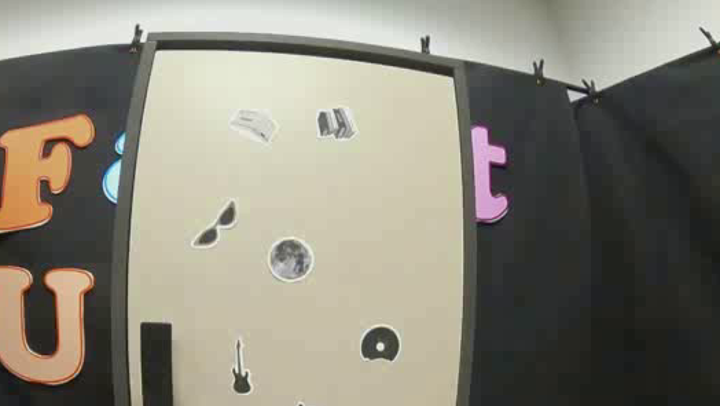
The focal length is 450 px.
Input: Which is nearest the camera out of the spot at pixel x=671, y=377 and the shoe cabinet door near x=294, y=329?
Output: shoe cabinet door near x=294, y=329
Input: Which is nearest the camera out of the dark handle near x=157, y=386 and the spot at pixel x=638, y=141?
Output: dark handle near x=157, y=386
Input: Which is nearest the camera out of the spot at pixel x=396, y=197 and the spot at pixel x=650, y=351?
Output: spot at pixel x=396, y=197
